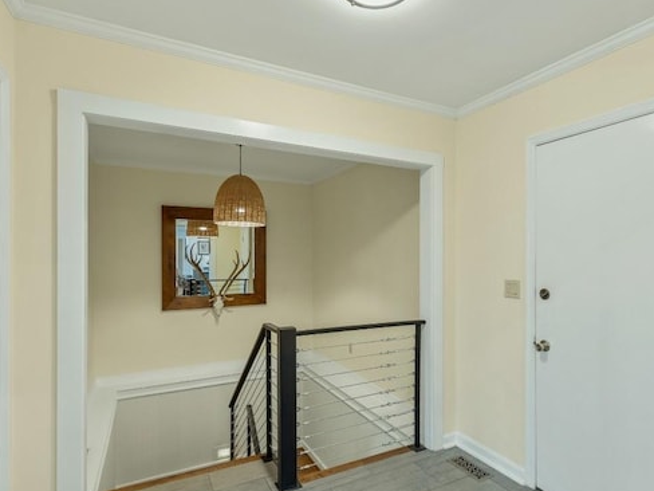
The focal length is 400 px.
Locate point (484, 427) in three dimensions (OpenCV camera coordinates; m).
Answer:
(1.05, 1.21, 2.53)

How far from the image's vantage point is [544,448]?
6.99 ft

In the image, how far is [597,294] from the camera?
1892mm

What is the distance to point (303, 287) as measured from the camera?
523 centimetres

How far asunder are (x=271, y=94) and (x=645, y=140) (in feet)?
6.10

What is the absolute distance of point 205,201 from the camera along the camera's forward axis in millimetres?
4725

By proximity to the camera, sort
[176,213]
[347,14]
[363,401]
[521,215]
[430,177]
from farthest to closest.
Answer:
[176,213] → [363,401] → [430,177] → [521,215] → [347,14]

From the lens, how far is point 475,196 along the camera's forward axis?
8.69ft

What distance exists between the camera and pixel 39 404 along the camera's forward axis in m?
1.78

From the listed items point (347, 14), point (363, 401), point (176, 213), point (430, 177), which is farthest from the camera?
point (176, 213)

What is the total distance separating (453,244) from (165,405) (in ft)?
11.7

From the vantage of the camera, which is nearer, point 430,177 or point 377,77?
point 377,77

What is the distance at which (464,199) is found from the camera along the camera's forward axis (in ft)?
9.00

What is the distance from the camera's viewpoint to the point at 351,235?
433 centimetres

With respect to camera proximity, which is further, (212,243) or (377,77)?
(212,243)

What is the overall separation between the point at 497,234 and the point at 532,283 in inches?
15.7

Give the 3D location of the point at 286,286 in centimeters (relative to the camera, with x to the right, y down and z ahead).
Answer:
(-51, 53, 513)

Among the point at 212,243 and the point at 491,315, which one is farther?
the point at 212,243

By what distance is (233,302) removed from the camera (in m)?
4.78

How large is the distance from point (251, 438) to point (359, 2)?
373cm

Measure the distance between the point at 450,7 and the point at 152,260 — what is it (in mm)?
3897

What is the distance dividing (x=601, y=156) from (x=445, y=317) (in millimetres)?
1376

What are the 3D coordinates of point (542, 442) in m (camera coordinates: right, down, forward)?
(1.23, 1.12, 2.14)
